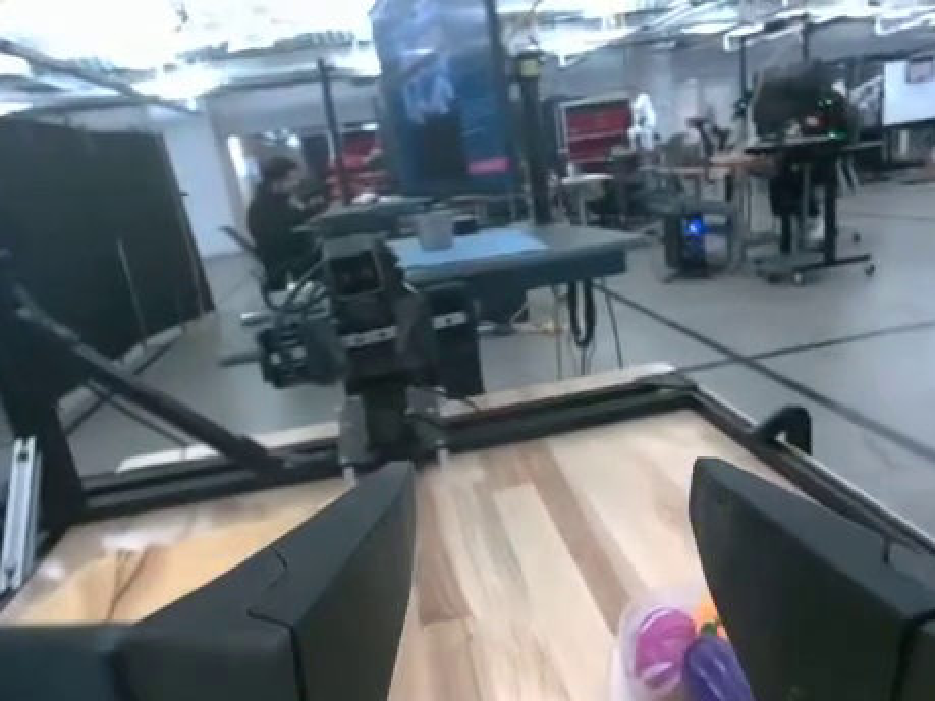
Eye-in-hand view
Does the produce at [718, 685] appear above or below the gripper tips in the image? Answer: Below
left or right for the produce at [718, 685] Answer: Right
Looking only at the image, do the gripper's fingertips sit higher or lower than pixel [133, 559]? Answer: Higher
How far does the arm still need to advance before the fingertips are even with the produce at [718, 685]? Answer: ~14.2 centimetres
